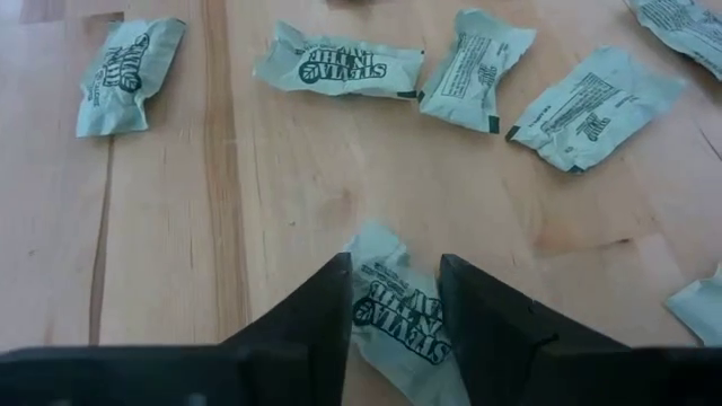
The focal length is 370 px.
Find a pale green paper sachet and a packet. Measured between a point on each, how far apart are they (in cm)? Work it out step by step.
Pale green paper sachet: at (329, 65), depth ≈ 13.7 cm
Packet: at (124, 77), depth ≈ 13.4 cm
Offset in the image plane ≈ 7.6 cm
Depth offset = 13.7 − 13.4 = 0.3 cm
Straight-line distance = √(offset in the image plane² + depth offset²) = √(7.6² + 0.3²) = 7.6 cm
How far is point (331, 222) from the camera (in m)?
0.118
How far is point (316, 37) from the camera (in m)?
0.144
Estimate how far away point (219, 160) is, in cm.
12.8
